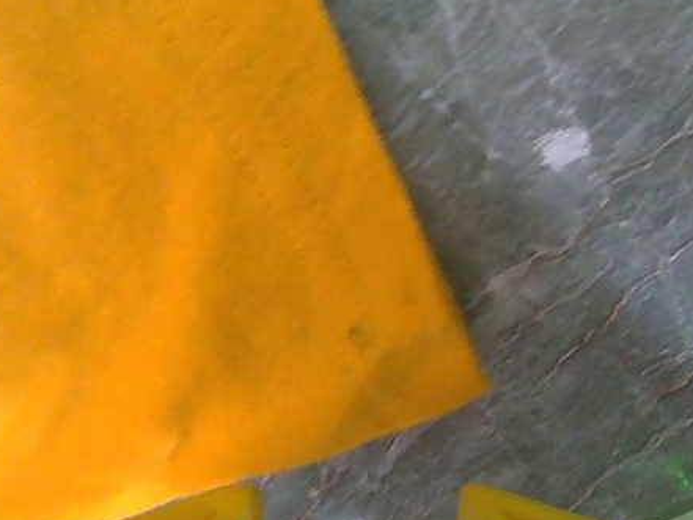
Q1. In this picture, how far from the camera is the point at (68,486)? Report lengths in centimeters. Round it.
A1. 12 cm

Q2. Could you estimate how far the point at (616,393) is from the camera? Report lengths in centimeters. Round it.
A2. 12 cm

Q3. Where along the depth axis is the point at (575,506), counting from the camera? Report lengths in centimeters. Round it.
A3. 13 cm

Q4. In this picture, how far from the camera is the point at (172,492)? Report lengths in centimeters. Round it.
A4. 12 cm

